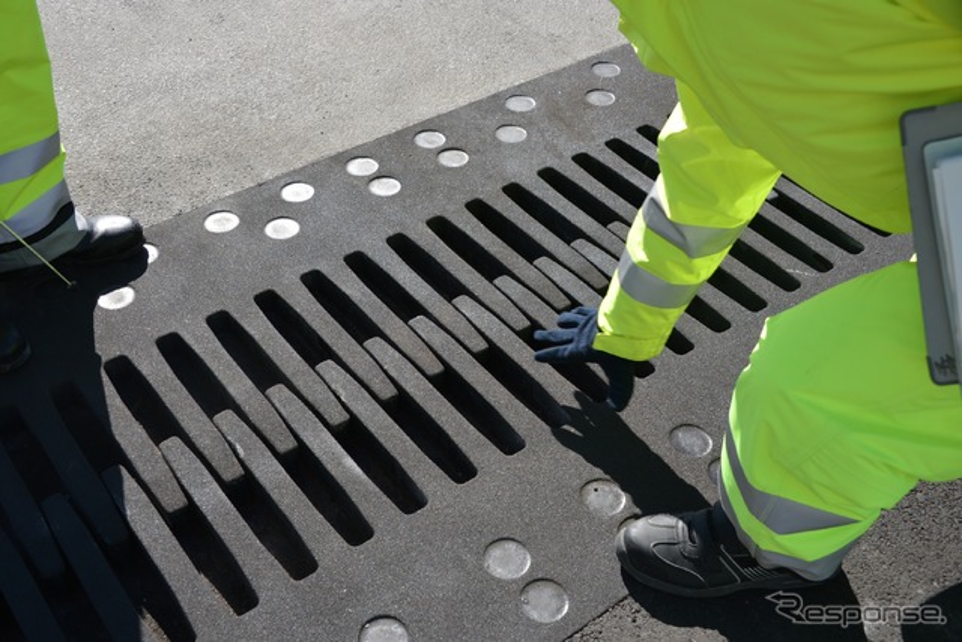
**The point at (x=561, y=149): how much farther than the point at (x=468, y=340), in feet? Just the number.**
1.3

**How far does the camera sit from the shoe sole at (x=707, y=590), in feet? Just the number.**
6.7

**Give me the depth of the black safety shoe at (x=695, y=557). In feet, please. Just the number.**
6.6

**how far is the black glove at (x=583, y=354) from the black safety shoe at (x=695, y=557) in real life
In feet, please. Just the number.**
1.2

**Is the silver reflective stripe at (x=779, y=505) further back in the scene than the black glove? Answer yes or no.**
no

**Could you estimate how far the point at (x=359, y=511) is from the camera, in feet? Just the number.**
7.0

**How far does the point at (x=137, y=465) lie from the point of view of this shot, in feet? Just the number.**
7.1

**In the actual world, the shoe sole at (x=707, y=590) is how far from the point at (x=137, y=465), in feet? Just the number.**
2.6

